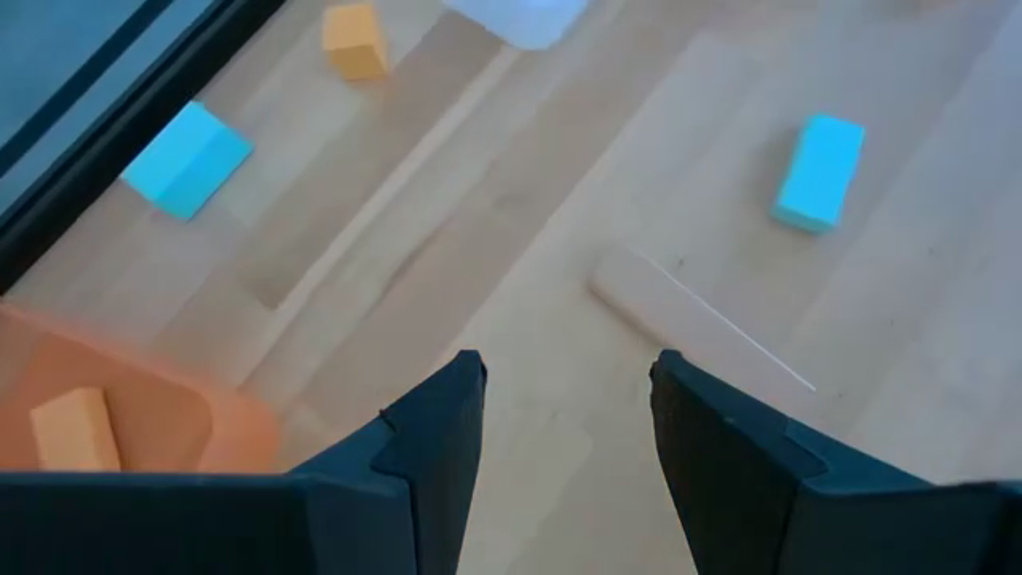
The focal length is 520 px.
**Question:** Which half of the photo would a careless crop have to discard to lose the orange block at x=75, y=430, left or right?
**Answer:** left

**Question:** Using top-left origin pixel coordinates, which of the long wood block at x=701, y=326 or the teal block at x=819, y=170 has the maximum vertical coordinate?
**Answer:** the long wood block

**Question:** If you cut the picture in two and binned the half without the teal block at x=819, y=170, which half, left or right, did you bin?
**Answer:** left

**Question:** If the orange block at x=75, y=430 were pulled directly toward the long wood block at x=701, y=326, would it move to the left or right in the image?
**Answer:** right

**Question:** Which of the orange block at x=75, y=430 or the teal block at x=819, y=170 leaves more empty space between itself and the top of the image?
**Answer:** the orange block

